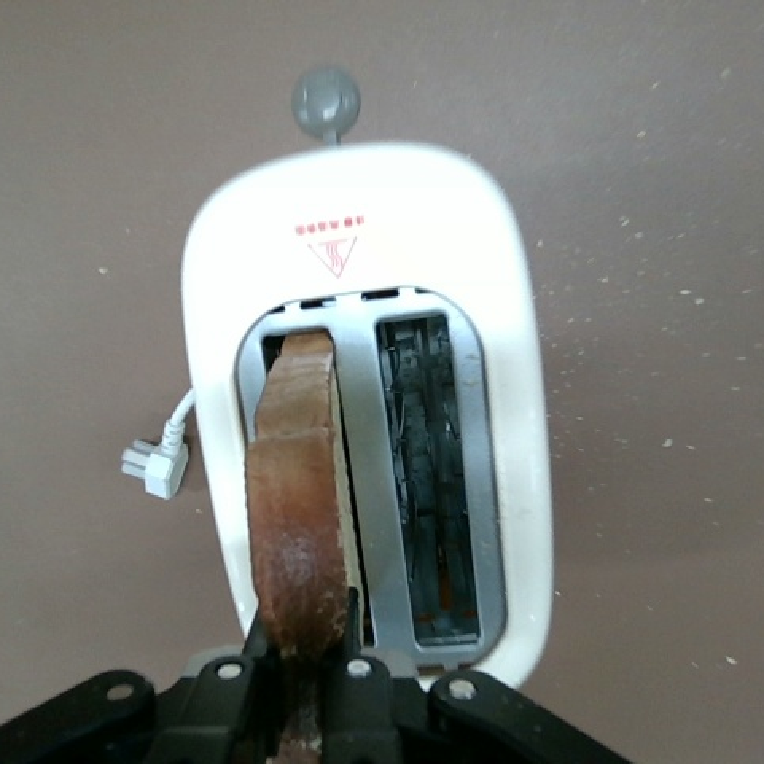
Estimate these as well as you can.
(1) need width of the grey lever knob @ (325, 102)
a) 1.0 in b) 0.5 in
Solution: a)
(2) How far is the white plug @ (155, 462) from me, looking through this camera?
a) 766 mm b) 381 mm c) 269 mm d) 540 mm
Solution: b)
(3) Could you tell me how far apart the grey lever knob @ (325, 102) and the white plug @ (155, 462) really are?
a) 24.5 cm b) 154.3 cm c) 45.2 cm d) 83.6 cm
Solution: a)
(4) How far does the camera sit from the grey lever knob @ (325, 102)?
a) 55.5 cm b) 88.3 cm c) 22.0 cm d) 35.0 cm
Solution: c)
